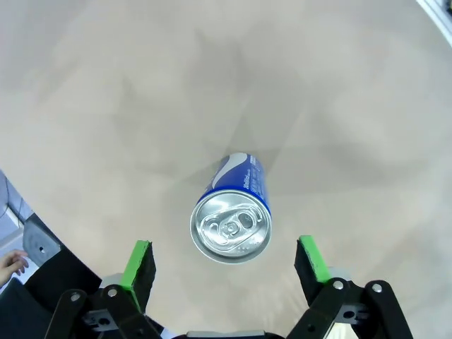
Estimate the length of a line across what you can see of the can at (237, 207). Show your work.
Real size ≈ 4.7 cm
Edges: (191, 216), (267, 202)
Size in pixels = √((267 - 191)² + (216 - 202)²) = 77 px
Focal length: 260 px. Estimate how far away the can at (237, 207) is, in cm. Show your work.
Distance from the camera = focal length · real size / size in pixels = 260 · 4.7 / 77 = 15.9 cm
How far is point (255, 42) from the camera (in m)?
0.244
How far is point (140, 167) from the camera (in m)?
0.291
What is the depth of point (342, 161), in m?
0.266
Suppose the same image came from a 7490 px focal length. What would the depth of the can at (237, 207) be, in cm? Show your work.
Distance from the camera = focal length · real size / size in pixels = 7490 · 4.7 / 77 = 457.2 cm
